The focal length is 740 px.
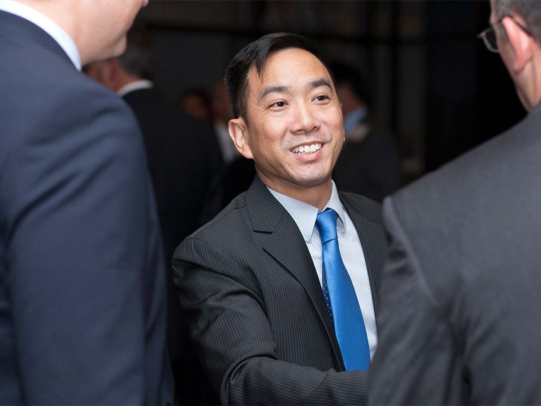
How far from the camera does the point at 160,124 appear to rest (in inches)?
133

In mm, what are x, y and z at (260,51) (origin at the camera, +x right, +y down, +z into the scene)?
(-27, -404, 1971)

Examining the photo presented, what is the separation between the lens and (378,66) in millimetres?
8668

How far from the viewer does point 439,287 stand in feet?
3.65

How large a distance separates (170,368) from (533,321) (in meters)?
0.65

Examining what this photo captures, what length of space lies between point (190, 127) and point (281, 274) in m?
1.77

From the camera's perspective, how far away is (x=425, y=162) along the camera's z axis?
206 inches

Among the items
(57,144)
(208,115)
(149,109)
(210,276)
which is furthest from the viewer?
(208,115)

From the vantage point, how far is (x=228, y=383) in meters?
1.67

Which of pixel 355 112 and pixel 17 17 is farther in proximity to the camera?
pixel 355 112

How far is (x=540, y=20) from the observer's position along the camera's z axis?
1.14 metres

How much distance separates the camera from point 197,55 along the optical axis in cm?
740

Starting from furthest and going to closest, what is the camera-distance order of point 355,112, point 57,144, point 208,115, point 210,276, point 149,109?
point 208,115 → point 355,112 → point 149,109 → point 210,276 → point 57,144

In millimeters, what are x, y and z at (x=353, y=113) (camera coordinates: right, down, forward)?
(476, -516, 4259)

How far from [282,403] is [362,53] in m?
7.32

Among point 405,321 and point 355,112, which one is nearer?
point 405,321

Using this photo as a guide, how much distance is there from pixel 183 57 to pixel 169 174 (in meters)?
4.22

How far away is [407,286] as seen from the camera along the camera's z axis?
1131 mm

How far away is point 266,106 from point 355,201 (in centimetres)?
40

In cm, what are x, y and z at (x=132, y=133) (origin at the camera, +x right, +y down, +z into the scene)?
(-22, -11, 119)

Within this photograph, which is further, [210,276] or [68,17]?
[210,276]

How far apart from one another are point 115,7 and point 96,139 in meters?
0.31

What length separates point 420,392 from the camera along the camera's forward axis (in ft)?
3.80
